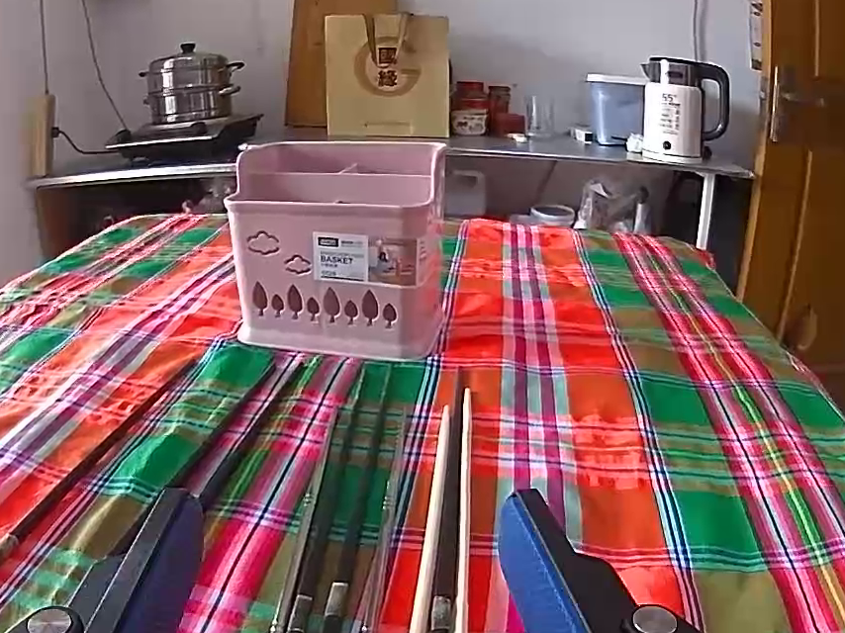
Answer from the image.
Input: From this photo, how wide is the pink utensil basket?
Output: I'd say 148 mm.
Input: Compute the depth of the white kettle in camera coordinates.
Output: Approximately 1145 mm.
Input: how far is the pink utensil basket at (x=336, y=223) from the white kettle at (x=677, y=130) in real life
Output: approx 1125 mm
